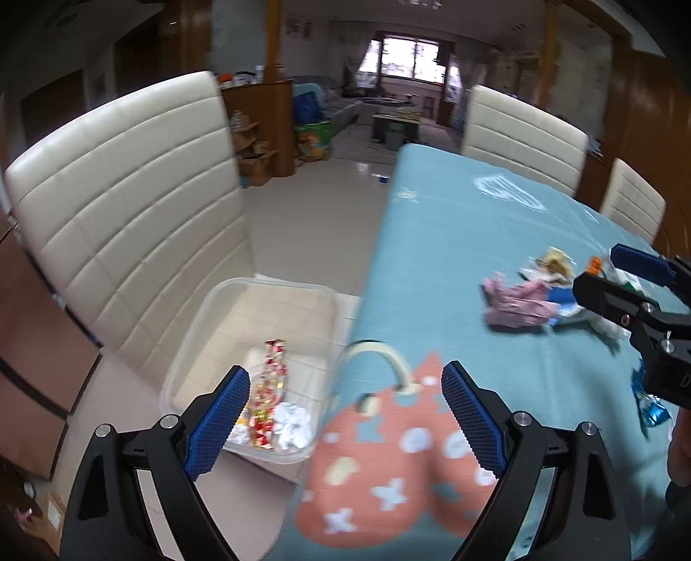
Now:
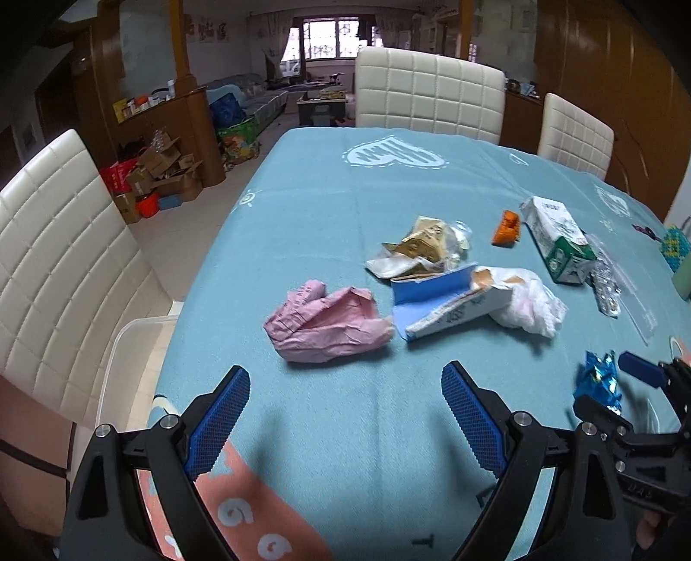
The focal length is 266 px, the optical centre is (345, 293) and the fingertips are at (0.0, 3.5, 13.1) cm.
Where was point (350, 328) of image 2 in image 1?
[540, 305]
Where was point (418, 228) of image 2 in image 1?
[551, 253]
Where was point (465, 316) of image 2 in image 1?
[584, 316]
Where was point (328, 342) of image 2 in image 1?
[529, 311]
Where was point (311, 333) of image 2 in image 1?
[523, 302]
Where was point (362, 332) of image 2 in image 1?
[545, 310]
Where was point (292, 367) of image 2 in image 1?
[492, 329]
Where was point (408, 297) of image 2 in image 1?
[551, 298]
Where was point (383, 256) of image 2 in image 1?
[532, 268]
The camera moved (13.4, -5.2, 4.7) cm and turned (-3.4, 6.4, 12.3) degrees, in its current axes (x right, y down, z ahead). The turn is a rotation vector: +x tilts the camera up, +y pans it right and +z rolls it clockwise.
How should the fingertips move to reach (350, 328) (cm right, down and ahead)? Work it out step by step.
In image 1: (540, 305)
Lens distortion: too large to triangulate
Estimated depth ~ 14.6 cm
Right of the camera = (x - centre x) * depth / focal length = (350 - 345) * 14.6 / 266 = 0.3 cm
Down from the camera = (y - centre y) * depth / focal length = (328 - 293) * 14.6 / 266 = 1.9 cm
Offset = (right, down, depth) - fingertips = (0.3, 1.9, 14.6) - (0.0, 3.5, 13.1) = (0.3, -1.6, 1.5) cm
If I closed now, would that point be between the fingertips? no
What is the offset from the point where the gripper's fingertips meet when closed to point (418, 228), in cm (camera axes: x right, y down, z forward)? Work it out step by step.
In image 1: (551, 253)
Lens distortion: too large to triangulate
Estimated depth ~ 21.2 cm
Right of the camera ~ 6.1 cm
Down from the camera ~ -5.5 cm
Offset = (right, down, depth) - fingertips = (6.1, -5.5, 21.2) - (0.0, 3.5, 13.1) = (6.1, -9.0, 8.1) cm
If I closed now, would that point be between the fingertips? no
